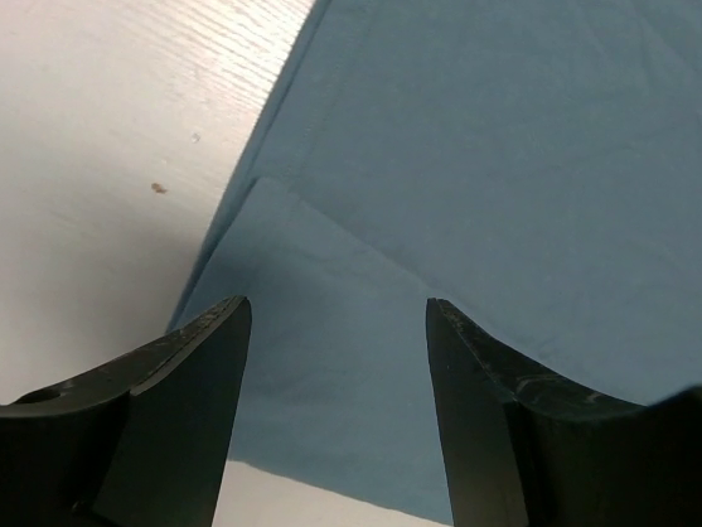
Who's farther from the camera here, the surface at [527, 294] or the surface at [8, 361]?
the surface at [527, 294]
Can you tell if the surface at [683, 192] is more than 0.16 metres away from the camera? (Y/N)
Y
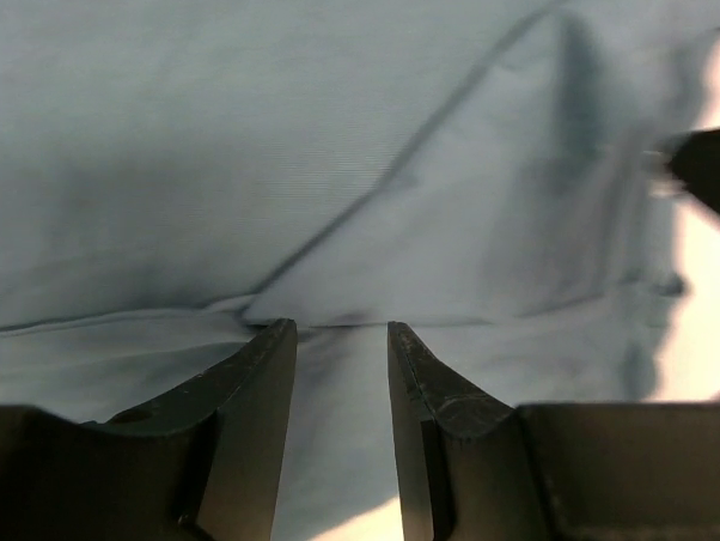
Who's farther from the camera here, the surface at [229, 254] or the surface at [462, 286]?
the surface at [462, 286]
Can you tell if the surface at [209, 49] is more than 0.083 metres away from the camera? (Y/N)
Y
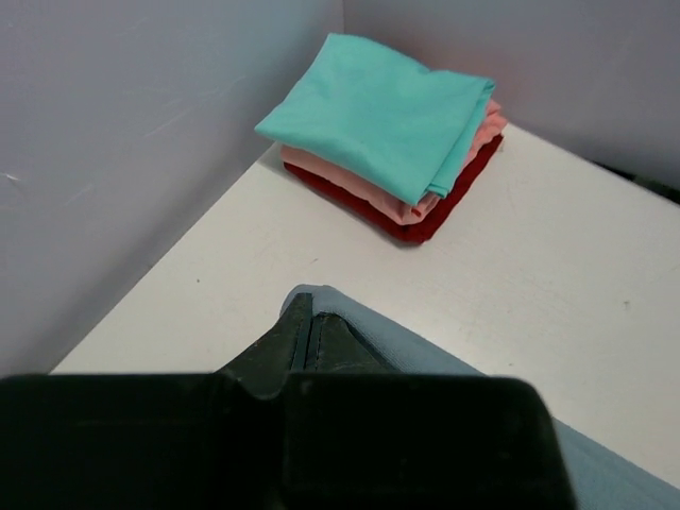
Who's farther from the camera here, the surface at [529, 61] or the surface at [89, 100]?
the surface at [529, 61]
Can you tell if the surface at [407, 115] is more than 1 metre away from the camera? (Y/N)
N
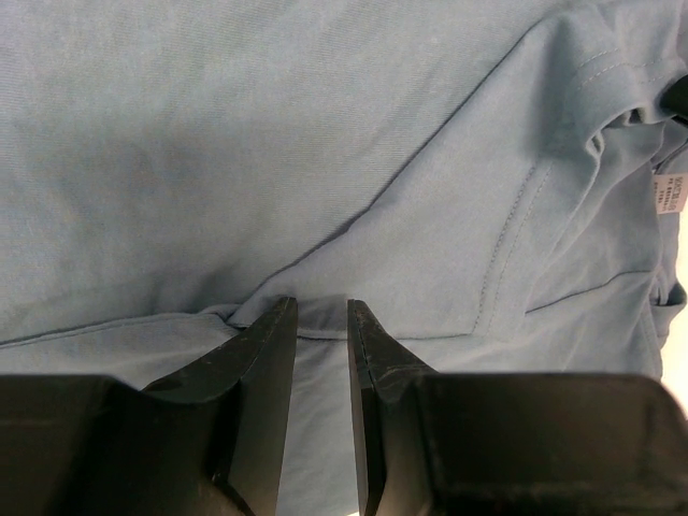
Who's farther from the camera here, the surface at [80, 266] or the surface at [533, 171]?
the surface at [533, 171]
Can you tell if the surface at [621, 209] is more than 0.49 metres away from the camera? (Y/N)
N
